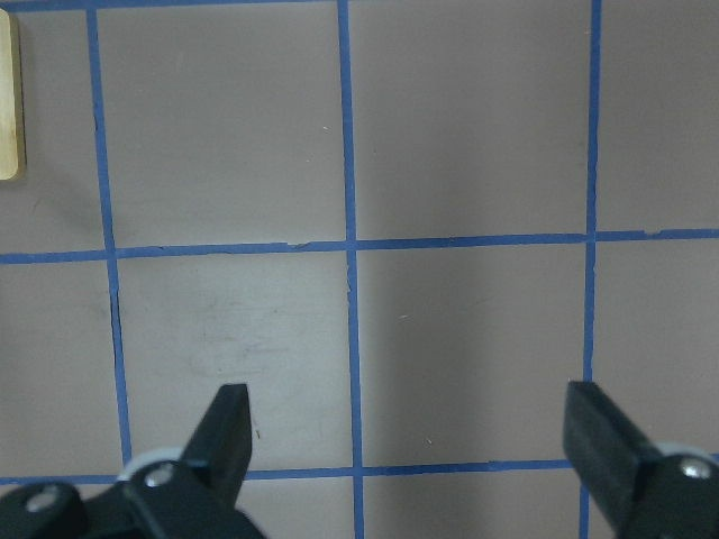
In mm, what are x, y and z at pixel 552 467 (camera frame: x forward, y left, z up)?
(550, -192, -210)

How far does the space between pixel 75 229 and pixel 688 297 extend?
24.22 inches

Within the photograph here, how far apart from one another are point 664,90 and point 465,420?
381mm

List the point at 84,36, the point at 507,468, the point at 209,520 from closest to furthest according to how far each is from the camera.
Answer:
the point at 209,520
the point at 84,36
the point at 507,468

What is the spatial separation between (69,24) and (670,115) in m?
0.582

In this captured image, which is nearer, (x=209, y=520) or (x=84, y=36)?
(x=209, y=520)

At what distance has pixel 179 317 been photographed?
20.74 inches

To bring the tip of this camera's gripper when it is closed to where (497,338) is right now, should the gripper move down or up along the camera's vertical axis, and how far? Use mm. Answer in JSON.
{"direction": "down", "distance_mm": 33}

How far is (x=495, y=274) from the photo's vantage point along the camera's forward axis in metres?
0.526

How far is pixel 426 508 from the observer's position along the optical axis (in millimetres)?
553

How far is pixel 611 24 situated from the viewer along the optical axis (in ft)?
1.640

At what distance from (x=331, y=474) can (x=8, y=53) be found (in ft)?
1.693

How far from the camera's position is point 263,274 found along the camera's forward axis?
1.716 feet

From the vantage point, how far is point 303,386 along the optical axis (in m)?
0.537

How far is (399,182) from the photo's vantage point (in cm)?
51.4

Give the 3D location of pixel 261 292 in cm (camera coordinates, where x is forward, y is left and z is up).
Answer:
(52.5, 10.7, -2.5)

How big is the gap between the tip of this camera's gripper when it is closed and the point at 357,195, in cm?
37.3

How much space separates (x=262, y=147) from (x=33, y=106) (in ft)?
0.729

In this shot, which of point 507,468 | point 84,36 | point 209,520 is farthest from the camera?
point 507,468

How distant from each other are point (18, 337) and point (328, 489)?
35.1 centimetres

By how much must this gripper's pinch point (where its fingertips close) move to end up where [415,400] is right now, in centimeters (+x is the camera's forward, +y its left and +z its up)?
(38.0, -3.6, -9.8)

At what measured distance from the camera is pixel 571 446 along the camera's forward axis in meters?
0.140

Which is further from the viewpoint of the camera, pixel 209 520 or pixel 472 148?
pixel 472 148

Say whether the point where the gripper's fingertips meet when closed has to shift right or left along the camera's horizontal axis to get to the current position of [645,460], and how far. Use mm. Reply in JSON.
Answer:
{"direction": "right", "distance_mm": 45}

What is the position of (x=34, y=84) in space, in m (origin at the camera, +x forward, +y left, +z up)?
(0.500, 0.319, 0.175)

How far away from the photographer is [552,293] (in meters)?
0.529
